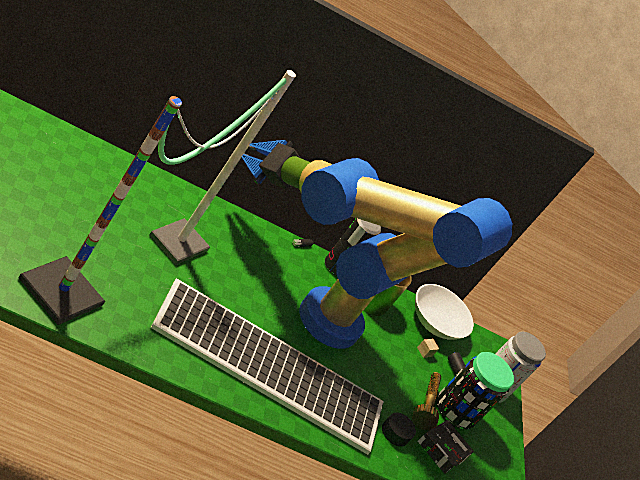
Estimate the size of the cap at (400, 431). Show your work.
True span ≈ 5.4 cm
Endpoints: (387, 418), (409, 440)
Apparent span = √((409 − 387)² + (440 − 418)²) = 31 px
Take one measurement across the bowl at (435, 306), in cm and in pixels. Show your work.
True span ≈ 13.1 cm
Endpoints: (418, 289), (465, 335)
Apparent span = √((465 − 418)² + (335 − 289)²) = 66 px
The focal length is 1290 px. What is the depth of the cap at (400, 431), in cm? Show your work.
Distance from the camera = focal length × true span / apparent span = 1290 × 5.4 / 31 = 224.7 cm
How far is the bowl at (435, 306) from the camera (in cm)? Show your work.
Distance from the camera = focal length × true span / apparent span = 1290 × 13.1 / 66 = 256.0 cm
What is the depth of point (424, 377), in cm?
245.1
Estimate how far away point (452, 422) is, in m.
2.39
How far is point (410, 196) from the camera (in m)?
2.18
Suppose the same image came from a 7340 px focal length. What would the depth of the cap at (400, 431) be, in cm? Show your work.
Distance from the camera = focal length × true span / apparent span = 7340 × 5.4 / 31 = 1278.6 cm
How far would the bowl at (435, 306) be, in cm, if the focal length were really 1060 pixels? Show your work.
Distance from the camera = focal length × true span / apparent span = 1060 × 13.1 / 66 = 210.4 cm
